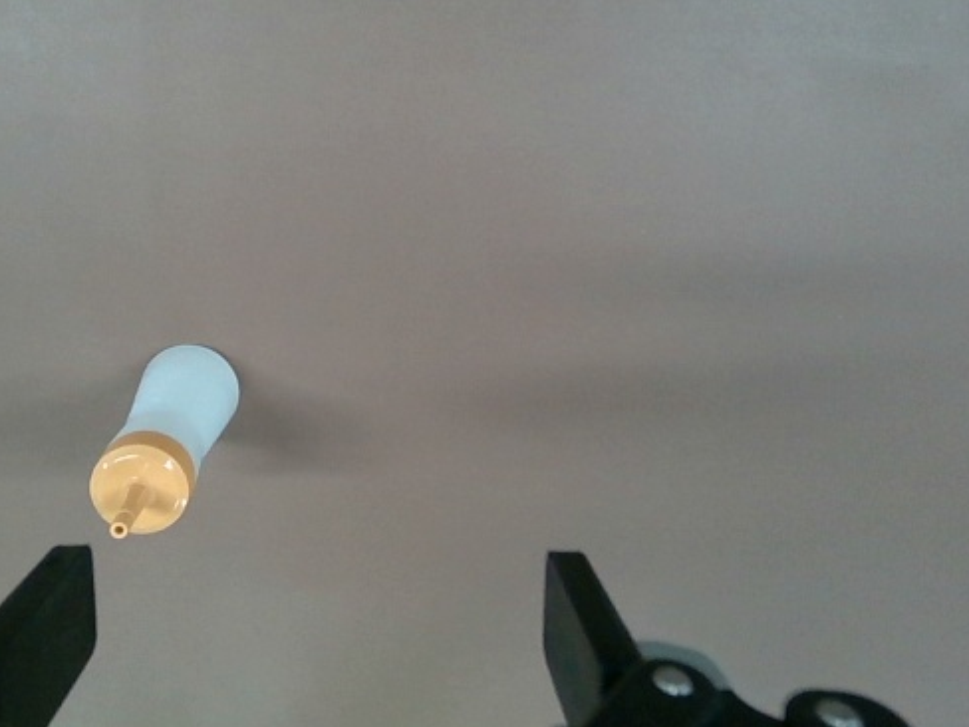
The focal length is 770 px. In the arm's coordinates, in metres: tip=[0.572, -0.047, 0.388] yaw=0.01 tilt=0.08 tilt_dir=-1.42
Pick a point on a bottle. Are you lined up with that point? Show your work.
Bottle: pixel (167, 443)
Spot straight below the gripper: (349, 265)
Offset right in the picture ≈ -0.099 m
Offset up in the picture ≈ -0.074 m
Picture right, in the arm's axes = (cos(yaw), sin(yaw)) = (cos(0.01), sin(0.01)) = (1.000, 0.010)
Picture up, in the arm's axes = (-sin(yaw), cos(yaw)) = (-0.010, 1.000)
Move = offset right · picture right + offset up · picture up = -0.099 · (1.000, 0.010) + (-0.074) · (-0.010, 1.000) = (-0.098, -0.075) m
New position = tip + move = (0.572, -0.047) + (-0.098, -0.075) = (0.474, -0.122) m
Length of the move = √((-0.098)² + (-0.075)²) = 0.123 m
Lined up (within 0.02 m)? 0.123 ≥ 0.02, so no
